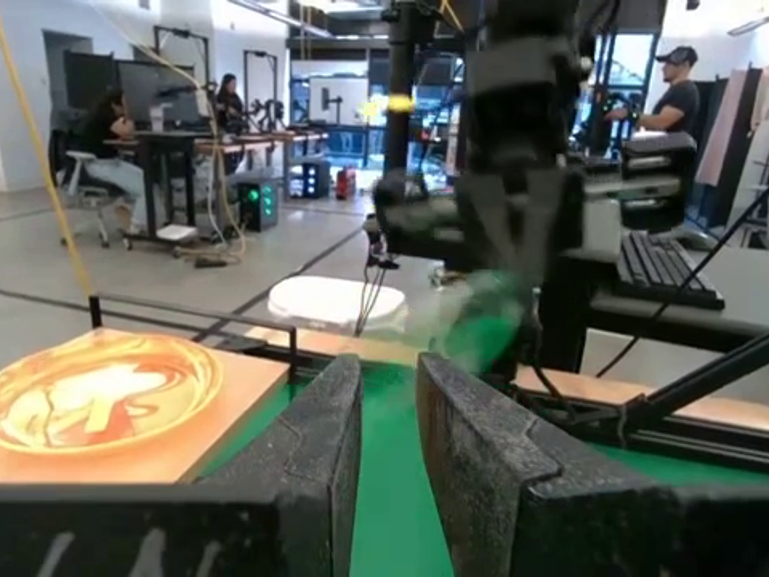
the orange plate at (90, 398) offset from gripper (L/R) (mm; count right as positive) = -182
gripper advance to level with the orange plate at (90, 398) (mm) = 209
